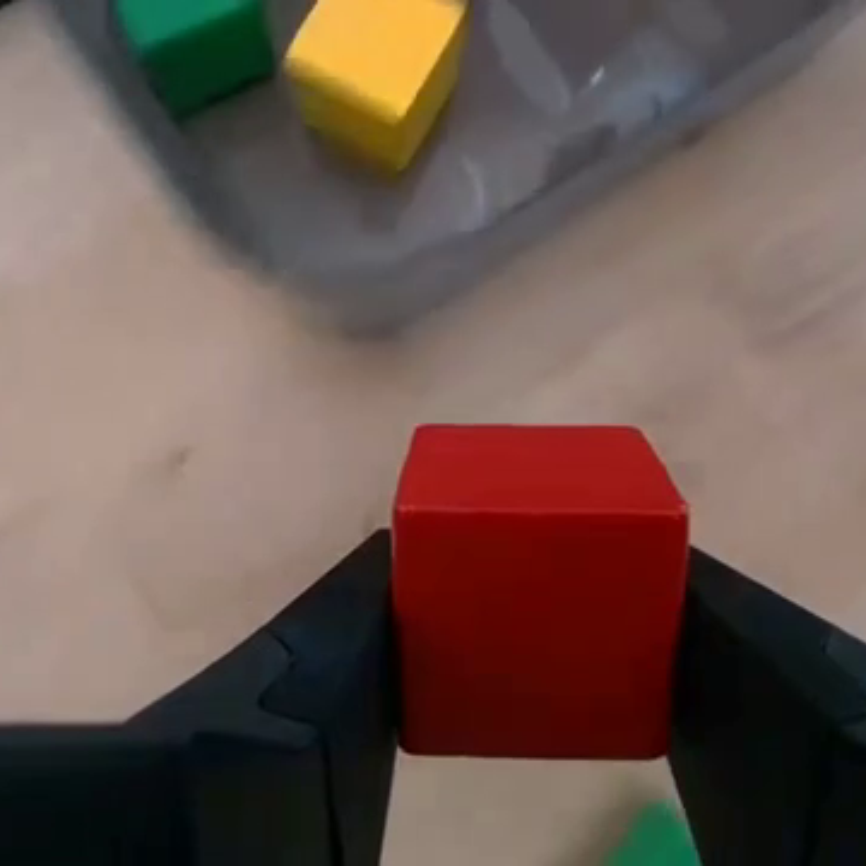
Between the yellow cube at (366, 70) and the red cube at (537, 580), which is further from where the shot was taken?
yellow cube
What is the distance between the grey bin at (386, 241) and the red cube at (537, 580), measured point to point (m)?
0.143
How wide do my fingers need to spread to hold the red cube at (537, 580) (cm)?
2.9
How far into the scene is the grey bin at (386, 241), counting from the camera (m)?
0.203
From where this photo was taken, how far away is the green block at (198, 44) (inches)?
6.8
